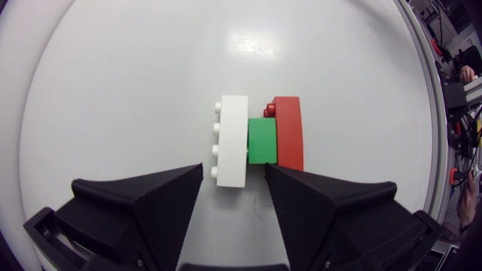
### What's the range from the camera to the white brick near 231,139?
4.5 inches

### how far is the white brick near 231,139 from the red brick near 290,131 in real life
1.6 inches

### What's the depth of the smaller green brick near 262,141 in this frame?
4.5 inches

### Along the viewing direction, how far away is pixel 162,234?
2.4 inches

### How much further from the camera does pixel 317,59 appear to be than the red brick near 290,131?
1.8 inches

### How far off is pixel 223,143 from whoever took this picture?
4.5 inches

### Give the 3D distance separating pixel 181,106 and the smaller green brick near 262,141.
3.3 inches

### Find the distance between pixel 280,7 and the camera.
6.8 inches

